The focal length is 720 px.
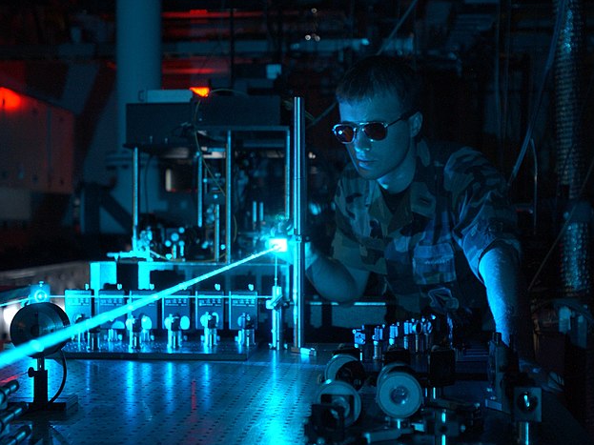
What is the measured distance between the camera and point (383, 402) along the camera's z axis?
134cm

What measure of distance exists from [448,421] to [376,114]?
1.36 m

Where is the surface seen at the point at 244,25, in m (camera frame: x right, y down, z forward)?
(-0.52, -1.95, 7.18)

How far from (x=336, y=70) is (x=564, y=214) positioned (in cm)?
332

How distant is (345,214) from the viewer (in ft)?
9.69

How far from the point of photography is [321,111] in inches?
287

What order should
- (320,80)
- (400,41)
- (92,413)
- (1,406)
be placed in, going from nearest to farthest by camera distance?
(1,406) < (92,413) < (400,41) < (320,80)

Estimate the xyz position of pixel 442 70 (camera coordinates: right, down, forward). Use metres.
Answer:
(1.30, -1.36, 6.53)

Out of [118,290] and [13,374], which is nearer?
[13,374]

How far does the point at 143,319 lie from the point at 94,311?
0.18 m

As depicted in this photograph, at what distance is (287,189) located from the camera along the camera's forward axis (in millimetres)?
2707

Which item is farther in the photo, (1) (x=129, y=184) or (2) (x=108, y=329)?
(1) (x=129, y=184)

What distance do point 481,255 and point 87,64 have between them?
6.84m

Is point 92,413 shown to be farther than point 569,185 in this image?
No

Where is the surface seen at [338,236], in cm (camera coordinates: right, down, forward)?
(17, 6, 298)

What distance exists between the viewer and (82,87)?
27.1 feet

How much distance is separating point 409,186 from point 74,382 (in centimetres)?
137

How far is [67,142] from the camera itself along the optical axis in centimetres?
797

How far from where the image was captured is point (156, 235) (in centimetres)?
373

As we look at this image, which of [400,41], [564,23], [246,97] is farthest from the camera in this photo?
[400,41]

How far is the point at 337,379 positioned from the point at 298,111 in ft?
4.17

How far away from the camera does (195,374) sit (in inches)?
82.5

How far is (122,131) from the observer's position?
5.66 m
